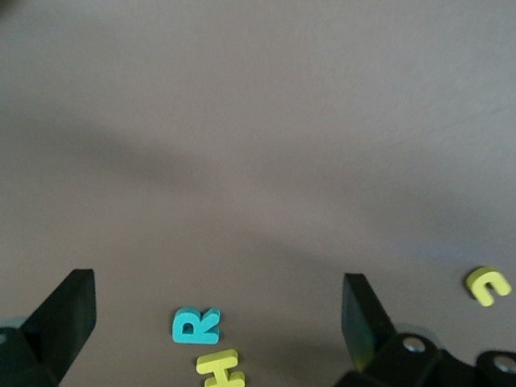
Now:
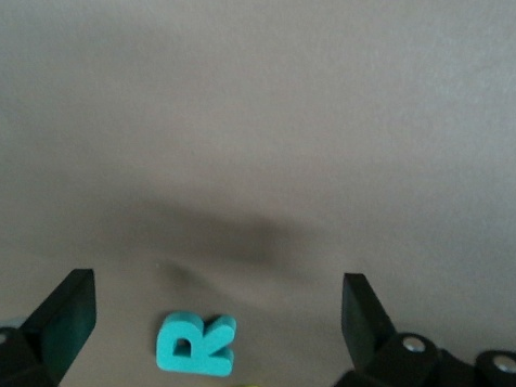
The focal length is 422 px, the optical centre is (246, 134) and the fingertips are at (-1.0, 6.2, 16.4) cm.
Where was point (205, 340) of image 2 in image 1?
[202, 323]
